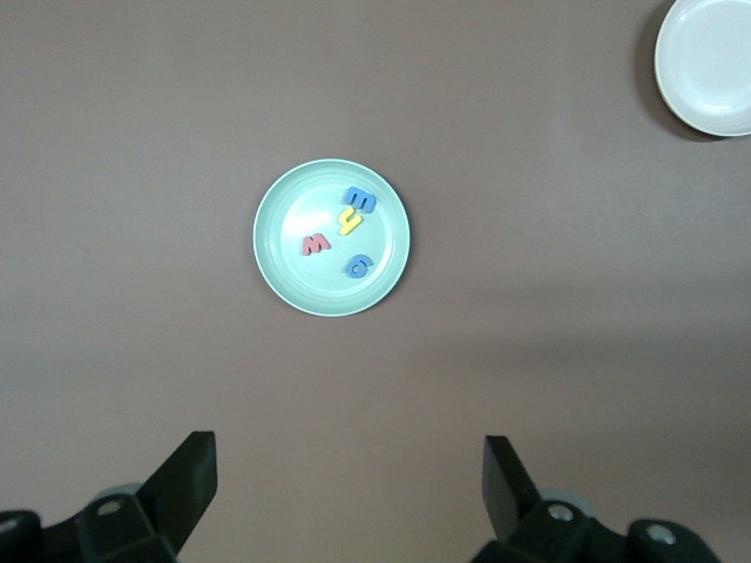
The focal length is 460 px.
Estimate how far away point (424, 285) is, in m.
0.61
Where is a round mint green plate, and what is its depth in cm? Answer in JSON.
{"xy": [337, 280], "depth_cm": 60.3}
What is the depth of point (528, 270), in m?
0.60
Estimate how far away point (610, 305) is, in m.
0.61
